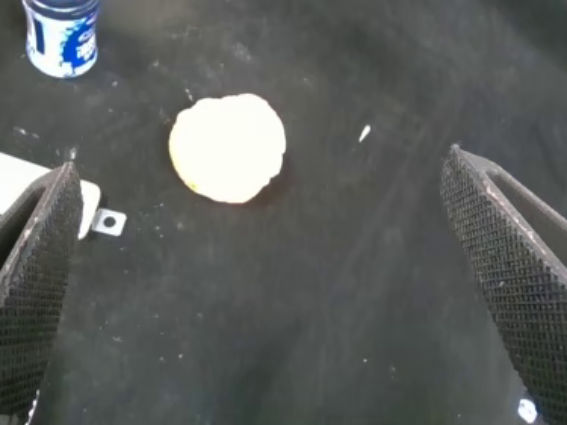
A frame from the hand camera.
Comparing the surface at (398, 389) with the surface at (253, 2), the nearer to the camera is the surface at (398, 389).
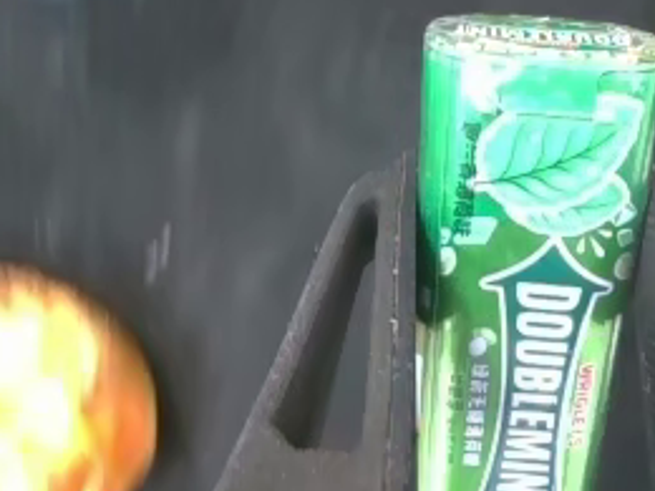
Comparing the surface at (177, 396) with the surface at (492, 268), the nearer to the camera is the surface at (492, 268).
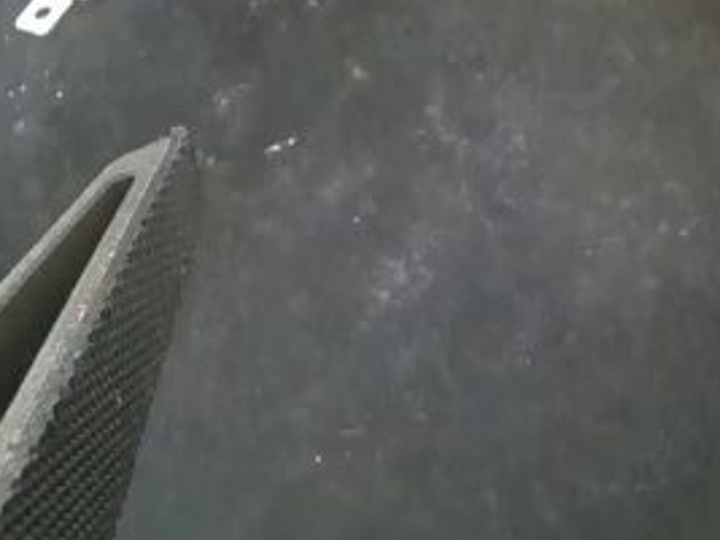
Comparing the surface at (74, 122) with the surface at (470, 333), the nearer to the camera is the surface at (470, 333).
